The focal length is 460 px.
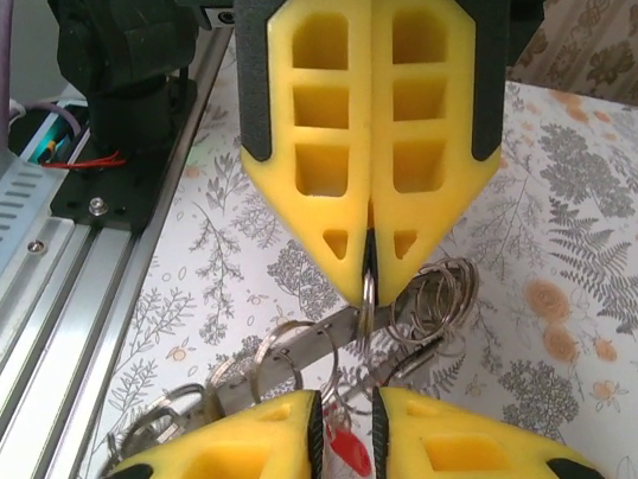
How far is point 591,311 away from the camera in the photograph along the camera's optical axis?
38.2cm

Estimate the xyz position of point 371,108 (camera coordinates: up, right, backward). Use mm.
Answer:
(25, 10, -88)

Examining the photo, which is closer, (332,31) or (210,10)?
(332,31)

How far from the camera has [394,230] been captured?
91 mm

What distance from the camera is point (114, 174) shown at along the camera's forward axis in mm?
383

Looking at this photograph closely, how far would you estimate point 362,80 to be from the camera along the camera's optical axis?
0.086 m

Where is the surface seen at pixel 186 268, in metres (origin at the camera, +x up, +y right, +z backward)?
(-0.021, -0.098, -0.349)

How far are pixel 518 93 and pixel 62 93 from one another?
1.749ft

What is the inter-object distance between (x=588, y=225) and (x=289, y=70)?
1.502 ft

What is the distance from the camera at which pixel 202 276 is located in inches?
13.63

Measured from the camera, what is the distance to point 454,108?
0.286 feet

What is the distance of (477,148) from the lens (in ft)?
0.289

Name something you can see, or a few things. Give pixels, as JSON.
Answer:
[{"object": "keyring", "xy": [367, 306]}]

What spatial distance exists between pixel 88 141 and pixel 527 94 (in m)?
0.523

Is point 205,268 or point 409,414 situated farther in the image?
point 205,268

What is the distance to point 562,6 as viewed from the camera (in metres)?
0.610

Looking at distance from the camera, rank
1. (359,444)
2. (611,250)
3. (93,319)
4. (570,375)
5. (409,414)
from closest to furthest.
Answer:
(409,414) < (359,444) < (93,319) < (570,375) < (611,250)

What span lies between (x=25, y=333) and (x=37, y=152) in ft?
0.573
